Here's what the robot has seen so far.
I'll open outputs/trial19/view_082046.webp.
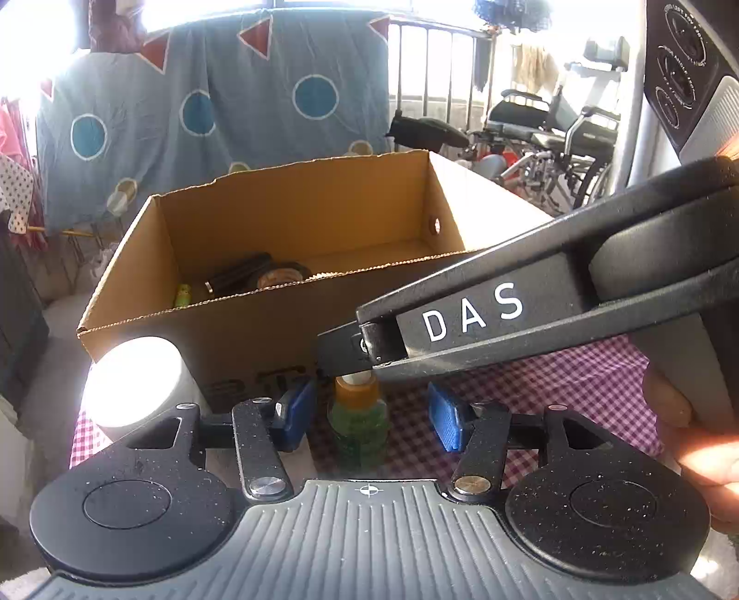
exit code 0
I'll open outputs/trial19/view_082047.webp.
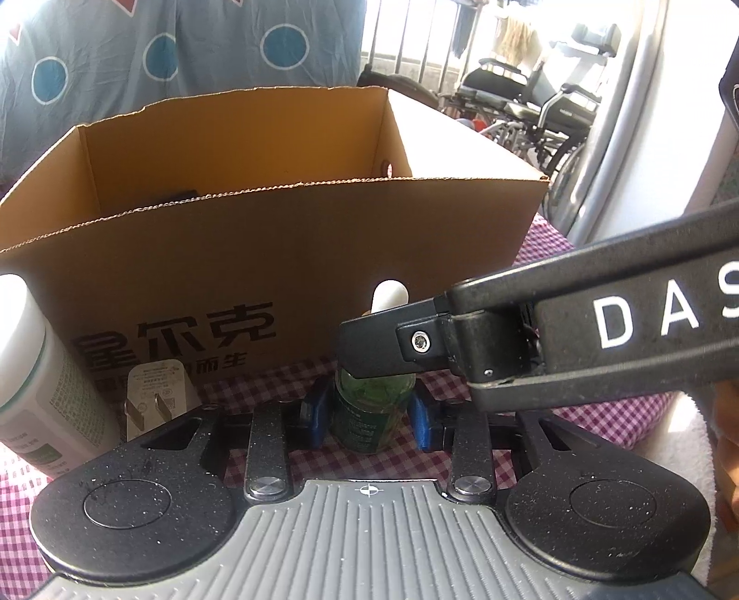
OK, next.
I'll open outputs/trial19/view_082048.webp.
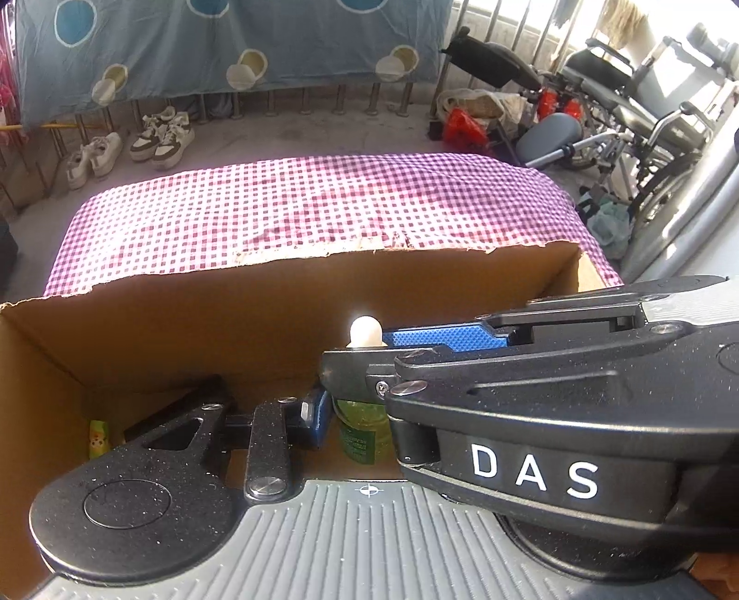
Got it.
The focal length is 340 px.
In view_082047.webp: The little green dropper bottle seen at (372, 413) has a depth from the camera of 114 mm.
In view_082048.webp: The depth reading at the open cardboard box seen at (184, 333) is 139 mm.
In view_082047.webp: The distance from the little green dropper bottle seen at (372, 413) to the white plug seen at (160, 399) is 75 mm.
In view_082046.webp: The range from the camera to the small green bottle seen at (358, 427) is 151 mm.
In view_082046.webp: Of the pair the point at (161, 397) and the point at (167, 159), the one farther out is the point at (167, 159).
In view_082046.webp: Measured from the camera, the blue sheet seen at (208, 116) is 1141 mm away.
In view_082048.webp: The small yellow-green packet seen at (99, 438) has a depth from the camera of 146 mm.
